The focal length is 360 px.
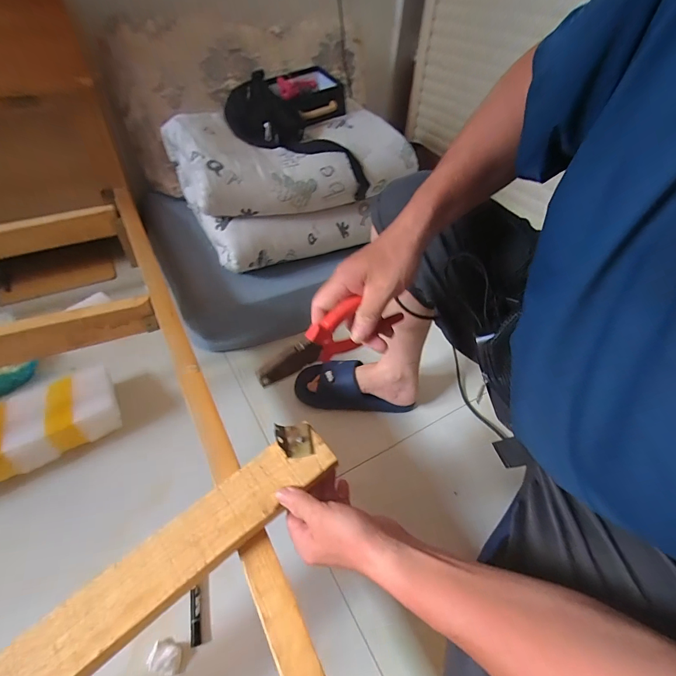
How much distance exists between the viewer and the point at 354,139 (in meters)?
0.863

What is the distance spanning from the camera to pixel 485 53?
122.7cm

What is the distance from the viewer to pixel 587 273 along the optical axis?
242mm

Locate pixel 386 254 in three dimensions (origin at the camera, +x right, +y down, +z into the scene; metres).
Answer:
(0.049, -0.085, 0.365)

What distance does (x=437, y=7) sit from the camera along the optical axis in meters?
1.076

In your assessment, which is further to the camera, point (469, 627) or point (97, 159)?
point (97, 159)

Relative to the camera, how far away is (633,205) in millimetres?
211

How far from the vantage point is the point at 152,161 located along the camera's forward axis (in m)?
1.024

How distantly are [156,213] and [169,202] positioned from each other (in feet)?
0.166

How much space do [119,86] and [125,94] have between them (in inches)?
1.10

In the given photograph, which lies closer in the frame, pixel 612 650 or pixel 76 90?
pixel 612 650

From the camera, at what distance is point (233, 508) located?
1.322 feet

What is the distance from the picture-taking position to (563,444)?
323 mm

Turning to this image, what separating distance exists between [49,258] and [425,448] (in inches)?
45.57

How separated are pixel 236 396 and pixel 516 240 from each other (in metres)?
0.704

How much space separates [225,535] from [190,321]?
1.731ft

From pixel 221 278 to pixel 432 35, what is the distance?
41.31 inches

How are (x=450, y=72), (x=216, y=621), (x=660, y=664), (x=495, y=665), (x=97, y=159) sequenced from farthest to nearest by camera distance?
1. (x=450, y=72)
2. (x=97, y=159)
3. (x=216, y=621)
4. (x=495, y=665)
5. (x=660, y=664)

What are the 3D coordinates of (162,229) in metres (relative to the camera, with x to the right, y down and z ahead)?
(-0.524, -0.324, 1.061)

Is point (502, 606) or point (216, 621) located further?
point (216, 621)

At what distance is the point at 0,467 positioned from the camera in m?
0.643

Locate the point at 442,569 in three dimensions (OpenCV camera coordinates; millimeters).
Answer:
(92, 203, 312)

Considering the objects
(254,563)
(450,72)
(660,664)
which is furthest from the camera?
(450,72)
